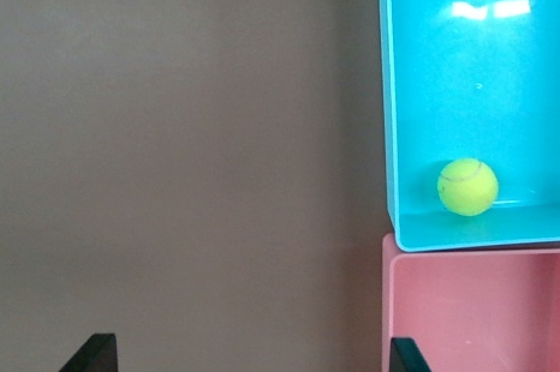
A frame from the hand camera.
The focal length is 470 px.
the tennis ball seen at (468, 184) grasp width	6.7 centimeters.
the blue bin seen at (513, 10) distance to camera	53.4 centimeters.
